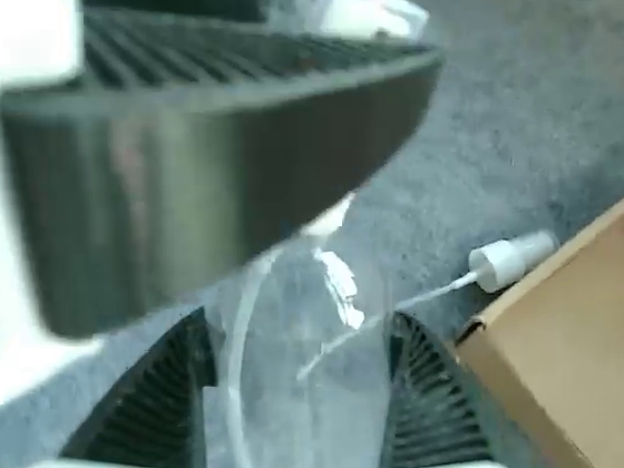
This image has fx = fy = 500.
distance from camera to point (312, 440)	13.0 cm
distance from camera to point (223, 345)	11.8 cm
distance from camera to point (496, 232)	28.4 cm
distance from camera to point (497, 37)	36.4 cm
